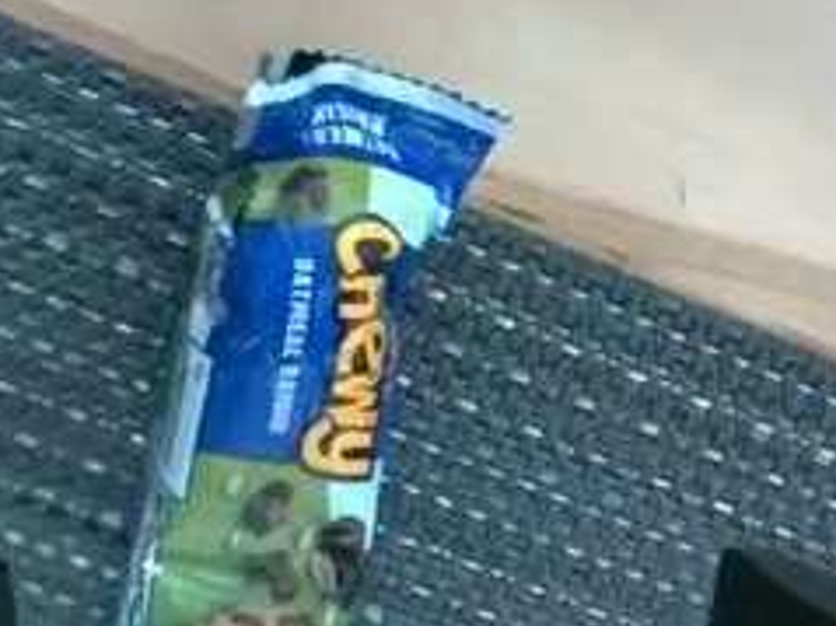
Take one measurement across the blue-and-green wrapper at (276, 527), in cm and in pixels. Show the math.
Real span ≈ 2.9 cm
Opposite edges: (151, 494), (364, 551)
Apparent span = √((364 - 151)² + (551 - 494)²) = 220 px
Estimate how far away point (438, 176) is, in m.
0.14
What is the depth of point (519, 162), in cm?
15.7
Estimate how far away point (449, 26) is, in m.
0.15
